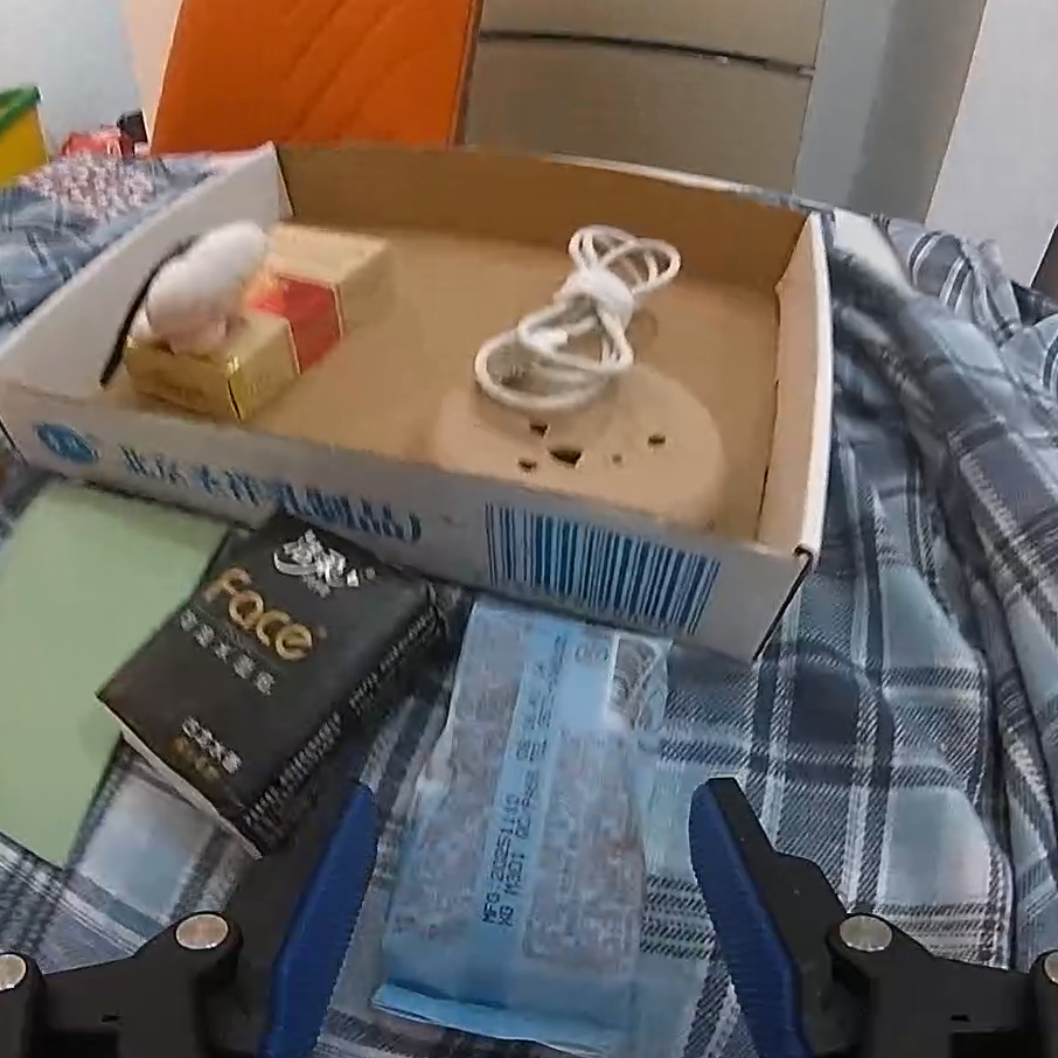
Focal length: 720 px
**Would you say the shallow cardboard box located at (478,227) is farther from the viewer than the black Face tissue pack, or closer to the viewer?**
farther

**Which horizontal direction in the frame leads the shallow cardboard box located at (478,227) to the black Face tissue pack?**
left

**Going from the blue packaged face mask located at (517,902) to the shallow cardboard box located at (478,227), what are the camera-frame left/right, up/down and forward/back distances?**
2.1 cm to the left, 20.4 cm up, 17.8 cm forward

